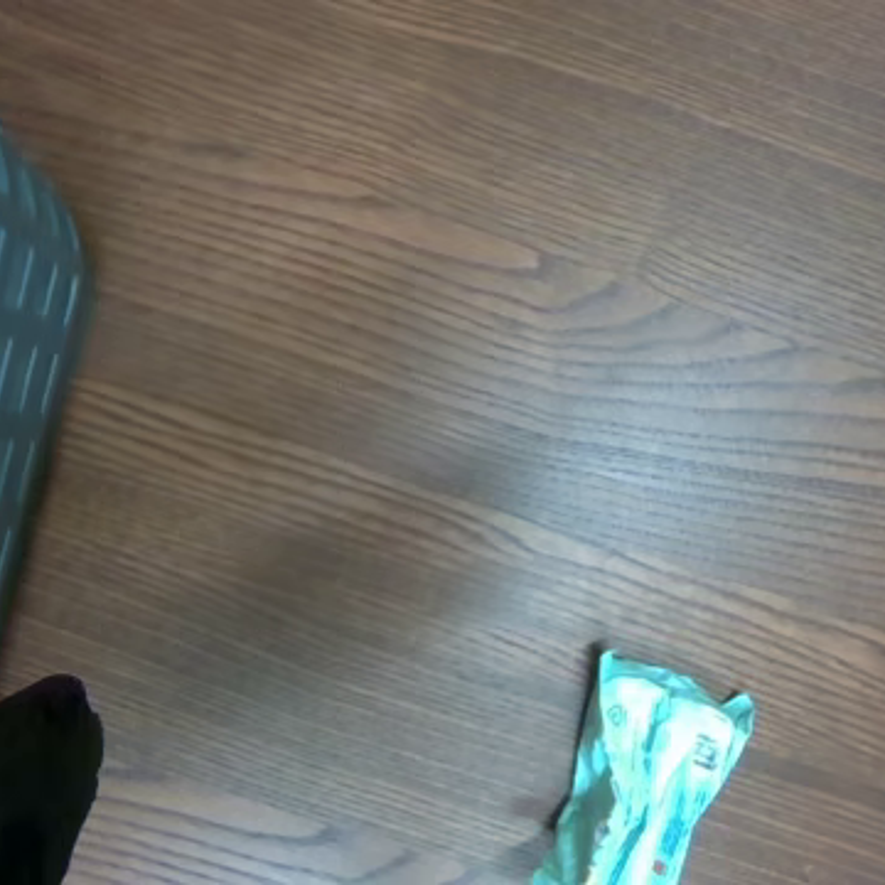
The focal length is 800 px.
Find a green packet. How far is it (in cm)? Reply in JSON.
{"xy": [667, 738], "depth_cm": 35.1}
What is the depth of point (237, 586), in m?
0.366
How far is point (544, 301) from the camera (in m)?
0.379
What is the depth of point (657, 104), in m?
0.385
